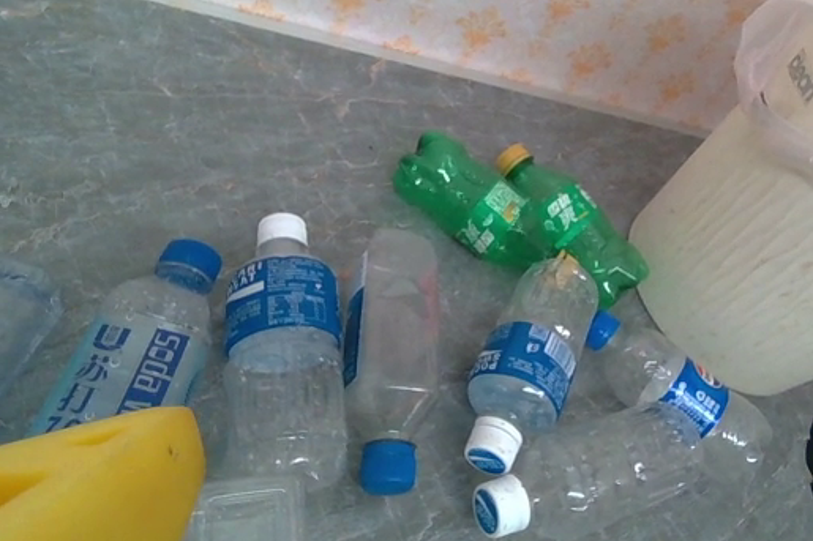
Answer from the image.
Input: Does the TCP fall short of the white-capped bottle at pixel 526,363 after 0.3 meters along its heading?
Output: no
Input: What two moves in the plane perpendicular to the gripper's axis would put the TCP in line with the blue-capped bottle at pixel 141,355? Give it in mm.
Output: left by 171 millimeters, then down by 119 millimeters
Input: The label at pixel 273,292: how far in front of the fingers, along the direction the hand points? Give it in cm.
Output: roughly 21.5 centimeters
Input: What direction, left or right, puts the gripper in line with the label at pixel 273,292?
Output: left
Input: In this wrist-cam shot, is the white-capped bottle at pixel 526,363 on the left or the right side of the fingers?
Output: right
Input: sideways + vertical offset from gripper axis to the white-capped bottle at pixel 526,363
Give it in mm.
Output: right by 16 millimeters, then down by 187 millimeters
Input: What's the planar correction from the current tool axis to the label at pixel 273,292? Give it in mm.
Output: left by 125 millimeters, then down by 119 millimeters
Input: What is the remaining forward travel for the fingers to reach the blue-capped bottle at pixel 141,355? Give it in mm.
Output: roughly 161 millimeters
